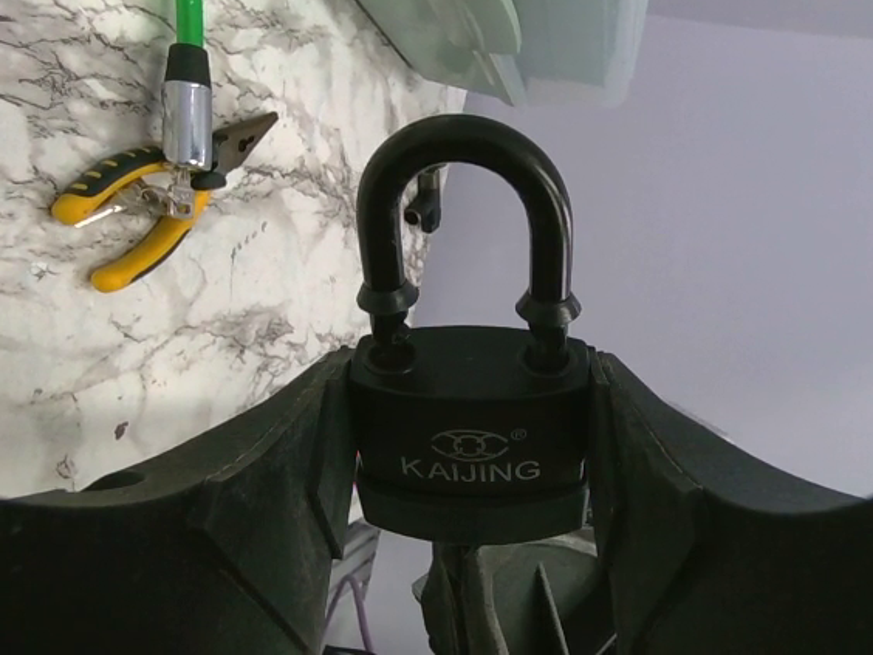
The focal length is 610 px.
Is the padlock near (469, 415) narrow enough for the robot's fingers, which open to 2.9 inches? -> Yes.
Compared to the padlock near (469, 415), is the pliers near (112, 186) more to the left or to the right in this photo? -> Left.
To land on the pliers near (112, 186), should the padlock near (469, 415) move up or down on screen? -> Up.
Looking at the pliers near (112, 186), would the padlock near (469, 415) have to come closer to the camera or go farther from it to end up there? -> Farther.
